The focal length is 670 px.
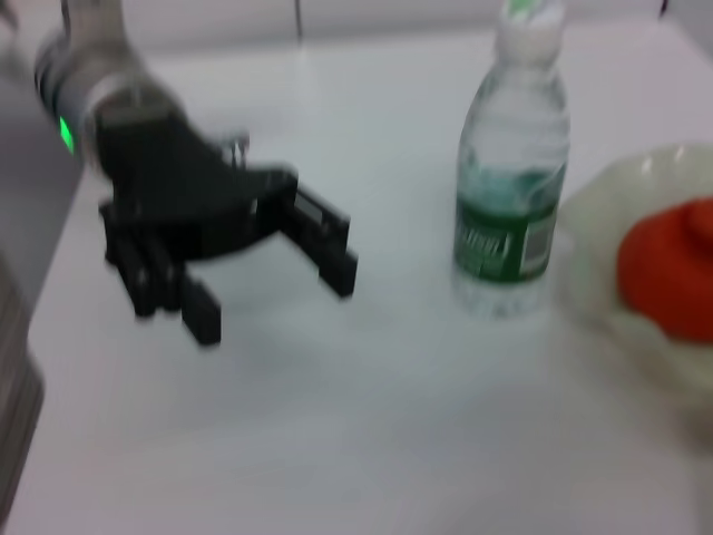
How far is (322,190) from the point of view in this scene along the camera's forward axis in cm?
54.7

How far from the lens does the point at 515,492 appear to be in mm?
338

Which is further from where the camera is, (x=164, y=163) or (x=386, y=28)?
(x=386, y=28)

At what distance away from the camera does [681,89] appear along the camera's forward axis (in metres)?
0.64

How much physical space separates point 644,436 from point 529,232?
0.12 meters

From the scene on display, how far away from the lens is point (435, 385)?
0.39m

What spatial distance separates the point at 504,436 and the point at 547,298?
0.12 meters

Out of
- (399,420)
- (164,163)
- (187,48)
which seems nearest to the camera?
(164,163)

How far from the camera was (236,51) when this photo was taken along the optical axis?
0.75m

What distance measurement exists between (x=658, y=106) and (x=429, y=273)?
1.020 feet

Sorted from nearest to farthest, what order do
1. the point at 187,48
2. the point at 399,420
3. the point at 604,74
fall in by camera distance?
the point at 399,420
the point at 604,74
the point at 187,48

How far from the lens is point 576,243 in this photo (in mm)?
410

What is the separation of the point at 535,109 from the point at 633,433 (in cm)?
17.8

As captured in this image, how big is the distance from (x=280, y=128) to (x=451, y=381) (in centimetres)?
32.8

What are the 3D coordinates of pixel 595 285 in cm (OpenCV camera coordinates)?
(14.2, 1.0, 41.6)

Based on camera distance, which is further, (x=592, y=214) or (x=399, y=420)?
(x=592, y=214)

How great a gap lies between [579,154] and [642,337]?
0.26 metres

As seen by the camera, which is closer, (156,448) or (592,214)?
(156,448)

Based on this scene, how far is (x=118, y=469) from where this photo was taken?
0.36 m

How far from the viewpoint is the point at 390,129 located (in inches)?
24.15

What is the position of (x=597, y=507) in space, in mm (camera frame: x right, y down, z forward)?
(113, 116, 330)

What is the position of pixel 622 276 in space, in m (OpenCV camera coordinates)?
(0.158, 0.005, 0.415)

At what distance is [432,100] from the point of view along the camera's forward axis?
2.130 ft
